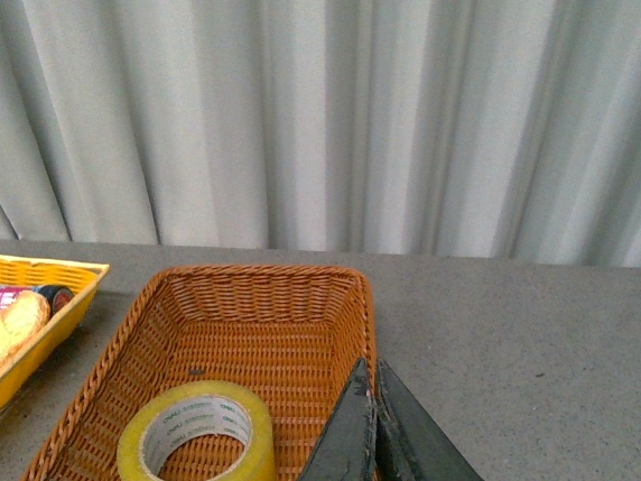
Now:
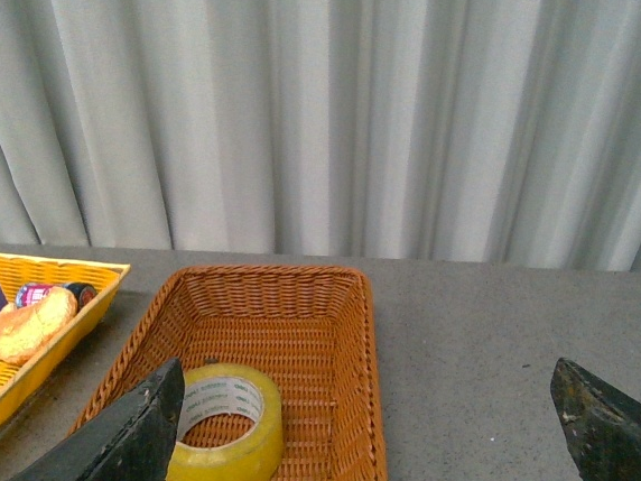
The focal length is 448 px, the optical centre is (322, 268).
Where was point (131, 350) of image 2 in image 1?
[106, 364]
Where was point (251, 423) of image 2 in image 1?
[240, 445]
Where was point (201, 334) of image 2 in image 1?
[186, 341]
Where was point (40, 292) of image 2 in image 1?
[10, 295]
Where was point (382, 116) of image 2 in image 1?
[383, 100]
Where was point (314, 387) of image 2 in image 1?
[309, 402]
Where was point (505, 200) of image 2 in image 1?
[515, 192]
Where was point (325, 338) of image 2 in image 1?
[322, 345]
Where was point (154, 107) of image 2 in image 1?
[134, 91]
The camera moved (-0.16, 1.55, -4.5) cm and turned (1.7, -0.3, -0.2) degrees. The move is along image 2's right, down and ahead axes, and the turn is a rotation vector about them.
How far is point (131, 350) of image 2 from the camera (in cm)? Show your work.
In image 1: (106, 364)
Lens distortion: small
Without the rotation = (106, 364) rotated by (-1.7, 0.3, 0.2) degrees = (107, 377)
Shift in y = 377 − 350 = 27 px
Pixels from centre = 377 − 268 = 109 px
Depth = (focal length × move down − pixels from centre × move ahead) ÷ shift = (448 × 1.55 − 109 × (-4.5)) ÷ 27 = (694.4 − (-490.5)) ÷ 27 = 1184.9 ÷ 27 = 43.9 cm
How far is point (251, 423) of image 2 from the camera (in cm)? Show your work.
In image 1: (240, 445)
Lens distortion: small
Without the rotation = (240, 445) rotated by (-1.7, 0.3, 0.2) degrees = (241, 460)
Shift in y = 460 − 423 = 37 px
Pixels from centre = 460 − 268 = 192 px
Depth = (focal length × move down − pixels from centre × move ahead) ÷ shift = (448 × 1.55 − 192 × (-4.5)) ÷ 37 = (694.4 − (-864)) ÷ 37 = 1558.4 ÷ 37 = 42.1 cm
